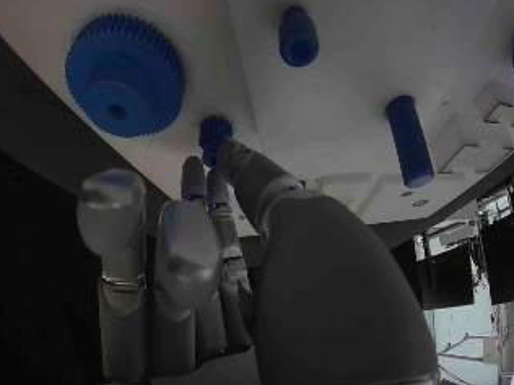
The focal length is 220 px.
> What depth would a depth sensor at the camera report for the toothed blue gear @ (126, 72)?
about 0.071 meters
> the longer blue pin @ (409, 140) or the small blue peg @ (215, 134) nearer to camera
the longer blue pin
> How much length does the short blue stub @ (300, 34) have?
about 0.019 meters
